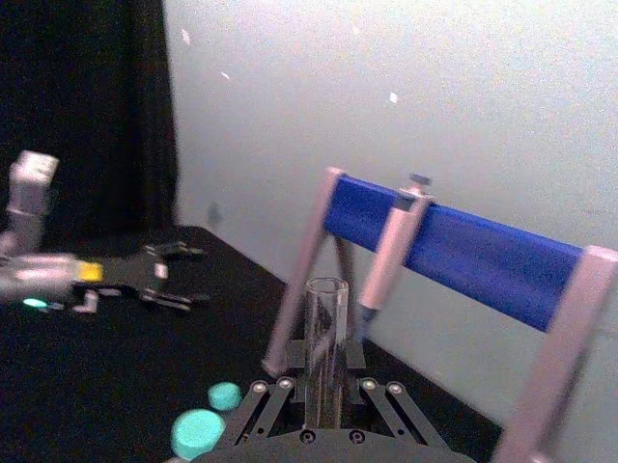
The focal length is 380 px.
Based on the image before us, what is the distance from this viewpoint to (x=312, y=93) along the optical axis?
609 millimetres

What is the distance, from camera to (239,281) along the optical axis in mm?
734

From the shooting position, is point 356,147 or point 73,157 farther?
point 73,157

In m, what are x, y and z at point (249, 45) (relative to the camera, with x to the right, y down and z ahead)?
(-0.107, -0.350, 0.710)

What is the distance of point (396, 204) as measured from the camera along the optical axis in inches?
14.00

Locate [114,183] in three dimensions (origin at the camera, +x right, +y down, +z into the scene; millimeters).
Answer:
(-497, -124, 978)

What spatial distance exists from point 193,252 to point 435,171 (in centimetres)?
32.9

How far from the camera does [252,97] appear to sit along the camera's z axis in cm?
73.1

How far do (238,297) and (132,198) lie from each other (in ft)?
1.730

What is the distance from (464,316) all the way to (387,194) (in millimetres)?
201

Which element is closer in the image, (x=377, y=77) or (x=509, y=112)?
(x=509, y=112)

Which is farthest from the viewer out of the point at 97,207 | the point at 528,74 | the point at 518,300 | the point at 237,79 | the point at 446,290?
the point at 97,207

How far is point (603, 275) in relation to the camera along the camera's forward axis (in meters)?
0.260

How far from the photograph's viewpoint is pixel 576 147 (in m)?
0.359

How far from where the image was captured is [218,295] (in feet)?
2.227

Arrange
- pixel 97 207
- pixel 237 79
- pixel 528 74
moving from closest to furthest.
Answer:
pixel 528 74
pixel 237 79
pixel 97 207

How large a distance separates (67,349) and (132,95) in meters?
0.671

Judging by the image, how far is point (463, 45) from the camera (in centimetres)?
42.1

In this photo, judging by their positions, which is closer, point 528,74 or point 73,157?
point 528,74

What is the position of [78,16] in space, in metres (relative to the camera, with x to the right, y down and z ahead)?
(-0.502, -0.474, 0.829)

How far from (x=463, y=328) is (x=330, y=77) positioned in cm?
40.3

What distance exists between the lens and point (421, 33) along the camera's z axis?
454 mm

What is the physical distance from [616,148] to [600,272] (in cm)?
14.7
